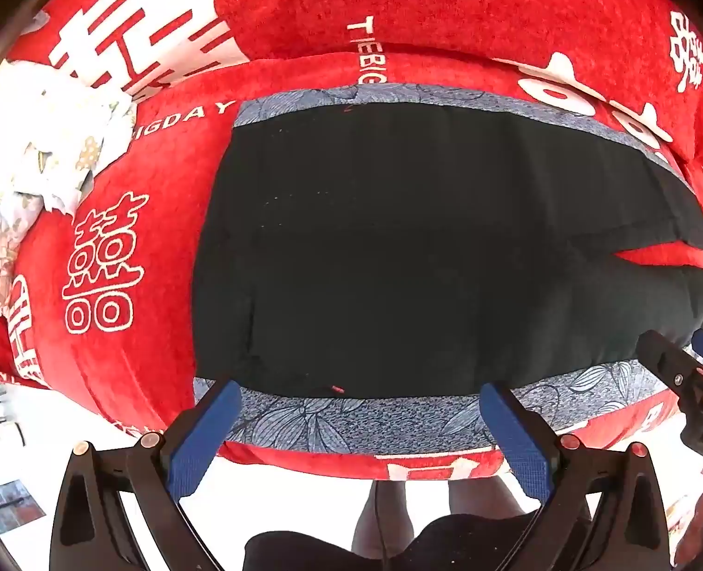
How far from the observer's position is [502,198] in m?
0.195

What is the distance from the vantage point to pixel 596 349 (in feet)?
0.532

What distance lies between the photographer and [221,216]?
226mm

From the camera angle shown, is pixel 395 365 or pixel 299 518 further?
pixel 299 518

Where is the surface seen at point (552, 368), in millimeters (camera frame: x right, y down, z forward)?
(146, 59, 165)

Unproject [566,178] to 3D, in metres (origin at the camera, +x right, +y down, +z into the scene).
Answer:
(0.192, -0.099, 0.192)

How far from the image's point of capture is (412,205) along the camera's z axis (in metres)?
0.201

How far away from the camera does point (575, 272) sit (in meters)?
0.172

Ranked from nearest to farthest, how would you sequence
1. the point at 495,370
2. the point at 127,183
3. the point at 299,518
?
the point at 495,370, the point at 127,183, the point at 299,518

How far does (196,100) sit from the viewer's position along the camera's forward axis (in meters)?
0.279

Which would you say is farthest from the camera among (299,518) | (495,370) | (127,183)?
(299,518)

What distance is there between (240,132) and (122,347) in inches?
9.74

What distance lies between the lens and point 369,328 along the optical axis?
0.605ft

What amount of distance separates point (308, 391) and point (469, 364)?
110mm

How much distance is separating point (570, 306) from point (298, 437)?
0.731 feet

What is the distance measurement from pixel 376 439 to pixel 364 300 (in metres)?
0.098

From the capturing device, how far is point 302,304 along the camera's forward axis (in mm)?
193

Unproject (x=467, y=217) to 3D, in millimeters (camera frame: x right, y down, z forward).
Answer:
(84, -50, 194)

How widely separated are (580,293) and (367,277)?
0.164 m

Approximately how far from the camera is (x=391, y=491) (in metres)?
0.428

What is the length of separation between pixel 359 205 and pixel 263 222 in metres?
0.076

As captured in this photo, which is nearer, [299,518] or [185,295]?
[185,295]

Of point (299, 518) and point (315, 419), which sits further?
point (299, 518)
